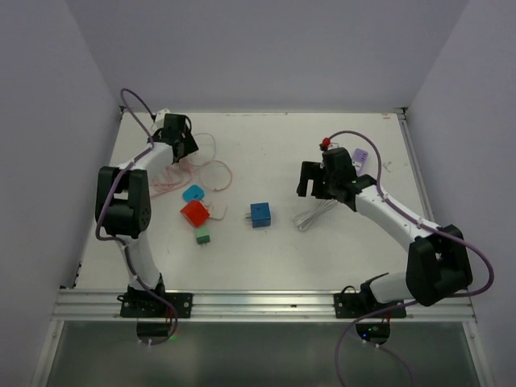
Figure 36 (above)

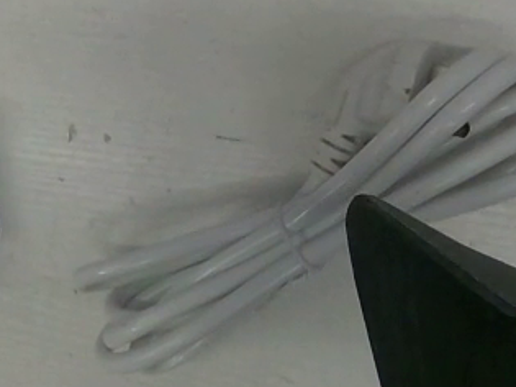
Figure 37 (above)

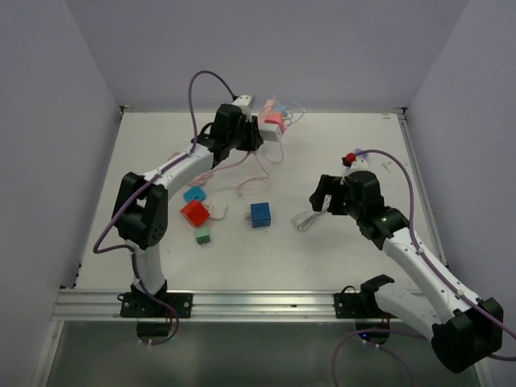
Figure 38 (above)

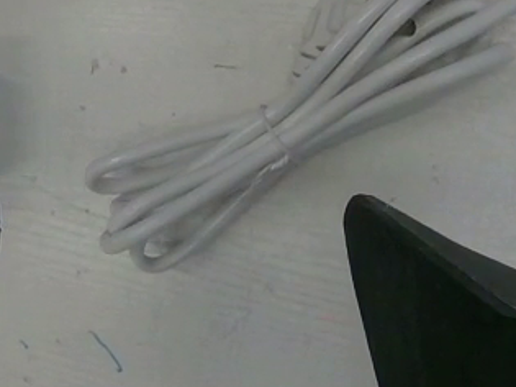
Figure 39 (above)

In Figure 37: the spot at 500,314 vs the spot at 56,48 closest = The spot at 500,314
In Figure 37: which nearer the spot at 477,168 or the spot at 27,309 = The spot at 477,168
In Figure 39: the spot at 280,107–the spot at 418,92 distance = 5 centimetres
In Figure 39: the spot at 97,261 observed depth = 30 centimetres
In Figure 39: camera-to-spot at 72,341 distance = 31 centimetres
